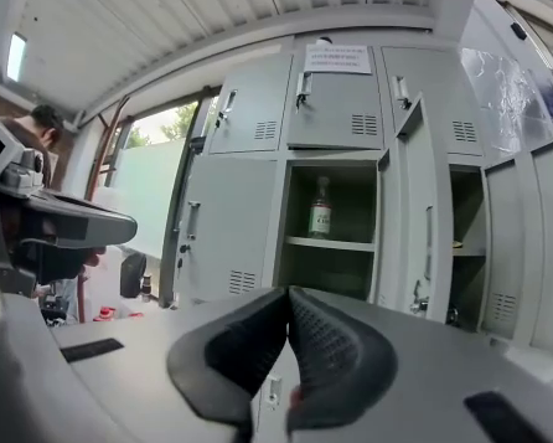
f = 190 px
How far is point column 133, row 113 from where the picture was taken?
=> 226.0cm.
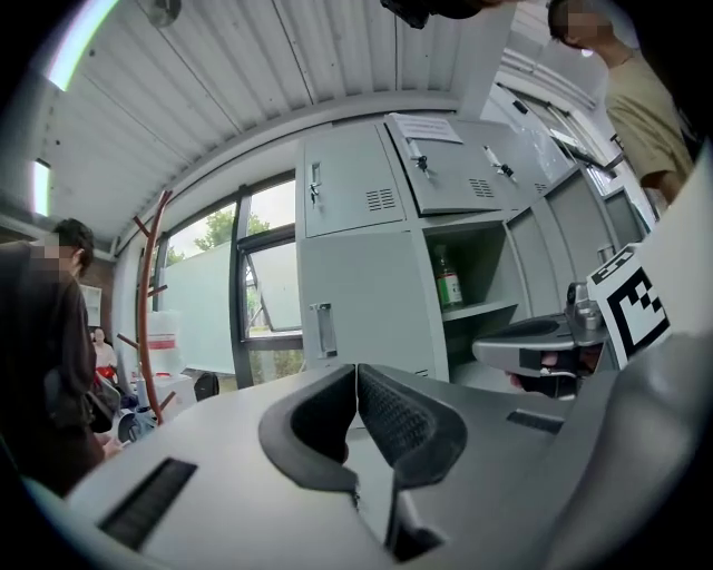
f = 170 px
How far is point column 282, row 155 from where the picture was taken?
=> 125.3cm.
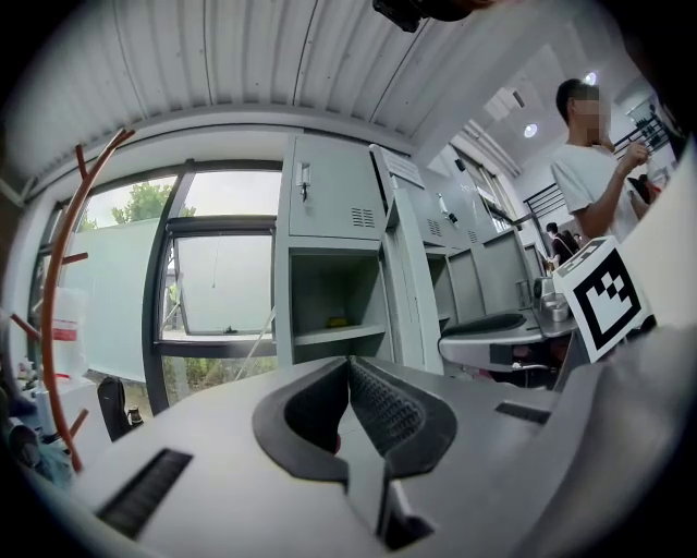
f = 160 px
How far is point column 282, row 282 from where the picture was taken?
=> 35.1cm.
